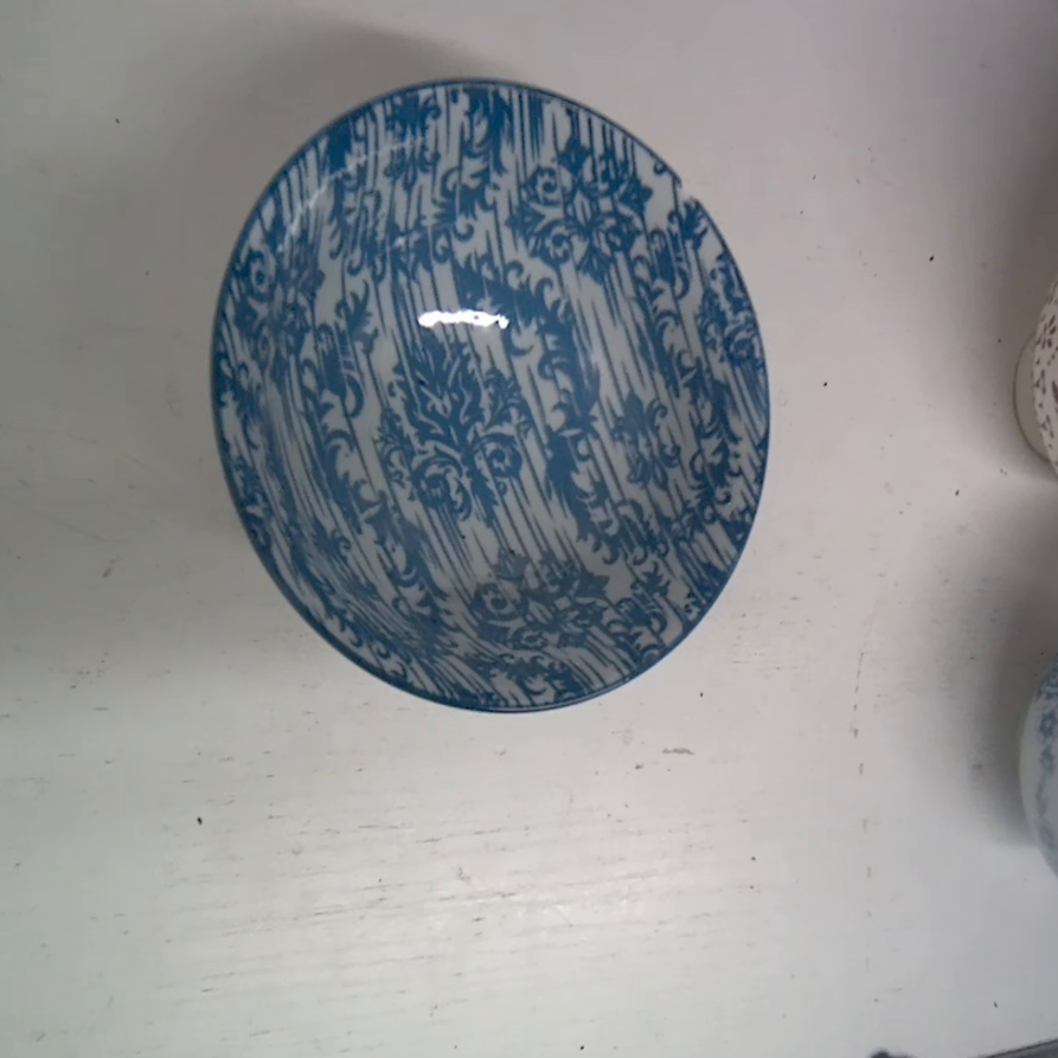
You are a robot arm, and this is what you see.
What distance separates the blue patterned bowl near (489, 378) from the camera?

~20.7 centimeters

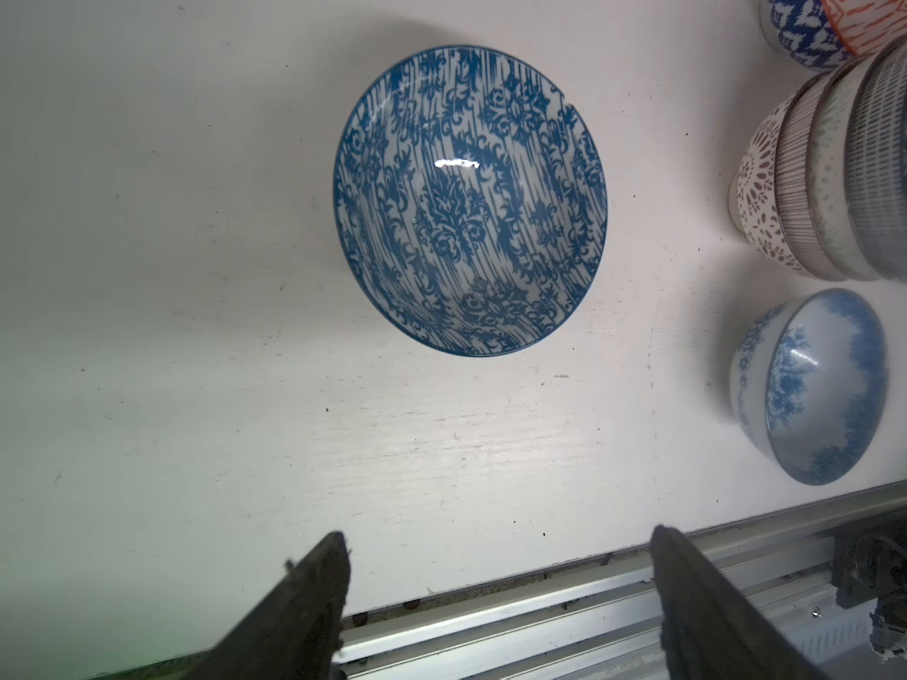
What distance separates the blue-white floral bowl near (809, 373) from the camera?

~29.5 centimeters

